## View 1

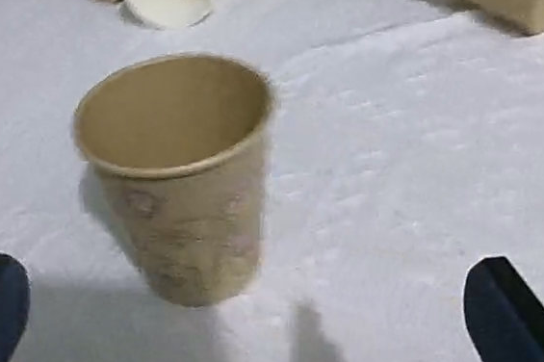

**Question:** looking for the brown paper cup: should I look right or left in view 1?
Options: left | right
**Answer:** left

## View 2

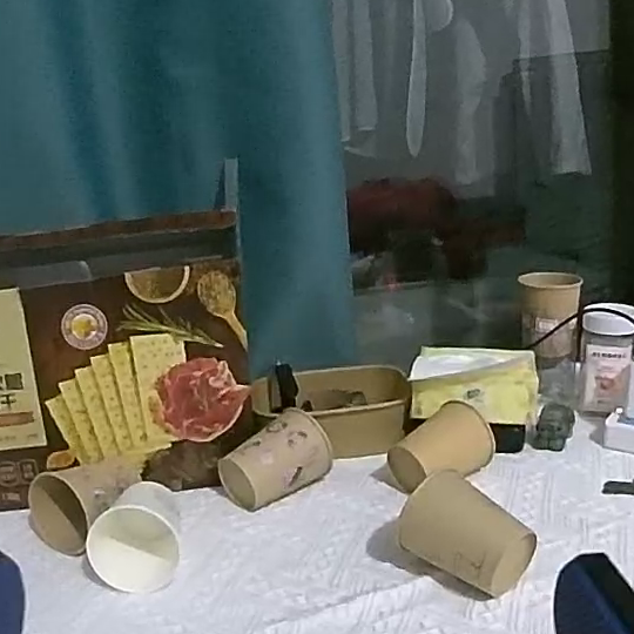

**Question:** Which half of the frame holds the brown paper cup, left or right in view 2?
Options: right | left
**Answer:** right

